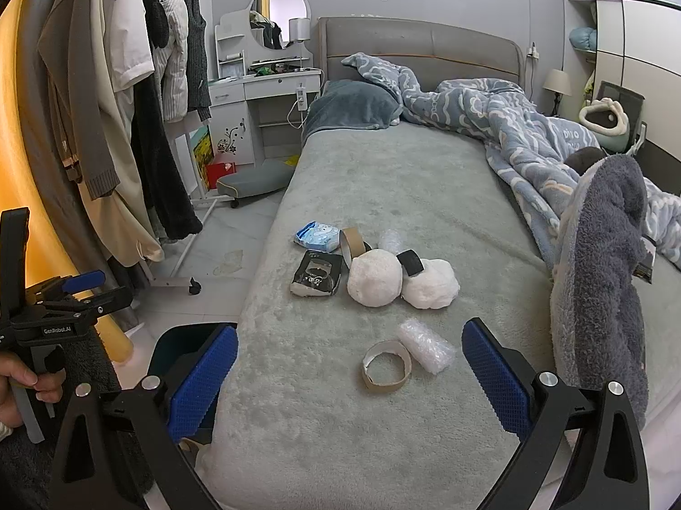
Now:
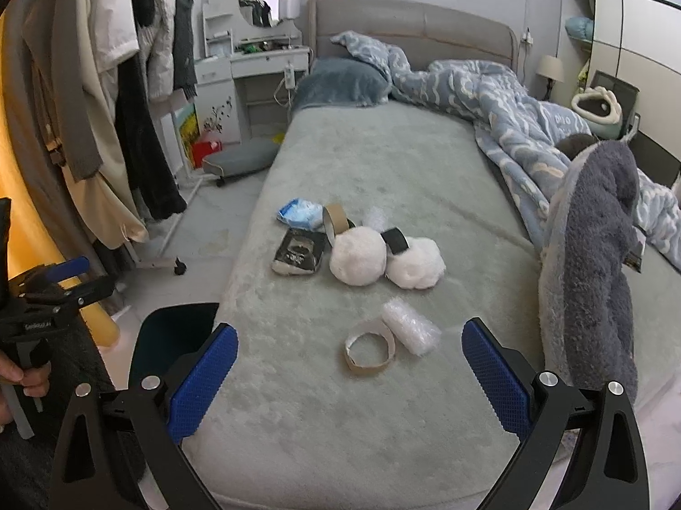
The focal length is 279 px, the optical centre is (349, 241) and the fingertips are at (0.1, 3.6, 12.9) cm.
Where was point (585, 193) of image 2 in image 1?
[593, 209]
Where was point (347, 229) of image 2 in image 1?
[363, 252]
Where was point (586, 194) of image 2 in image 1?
[594, 210]
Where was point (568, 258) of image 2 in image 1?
[578, 274]
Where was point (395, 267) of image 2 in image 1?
[410, 289]
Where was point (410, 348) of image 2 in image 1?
[426, 367]
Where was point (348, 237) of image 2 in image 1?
[365, 259]
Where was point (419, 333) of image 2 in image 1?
[434, 352]
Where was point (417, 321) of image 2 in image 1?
[432, 340]
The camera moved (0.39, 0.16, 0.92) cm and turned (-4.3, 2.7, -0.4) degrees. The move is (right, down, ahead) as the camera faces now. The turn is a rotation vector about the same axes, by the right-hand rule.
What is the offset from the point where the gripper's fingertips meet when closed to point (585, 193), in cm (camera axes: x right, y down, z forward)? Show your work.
Match in image 1: (593, 209)
Lens distortion: too large to triangulate
Depth ≈ 20.2 cm
Right of the camera ≈ 23.9 cm
Down from the camera ≈ -4.9 cm
From the fingertips = (right, down, depth) - fingertips = (23.9, -4.9, 20.2) - (0.1, 3.6, 12.9) = (23.8, -8.5, 7.3) cm
Between the fingers? no
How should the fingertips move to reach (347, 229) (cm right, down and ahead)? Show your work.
Match in image 1: (363, 252)
Lens distortion: small
Without the rotation = (363, 252) rotated by (4.3, -2.7, 0.4) degrees = (350, 231)
Parallax in x = 350 - 347 = 3 px, too small to triangulate
Depth ≈ 35.2 cm
Right of the camera = (x - centre x) * depth / focal length = (347 - 349) * 35.2 / 279 = -0.3 cm
Down from the camera = (y - centre y) * depth / focal length = (229 - 241) * 35.2 / 279 = -1.5 cm
From the fingertips = (right, down, depth) - fingertips = (-0.3, -1.5, 35.2) - (0.1, 3.6, 12.9) = (-0.4, -5.1, 22.3) cm
Between the fingers? no
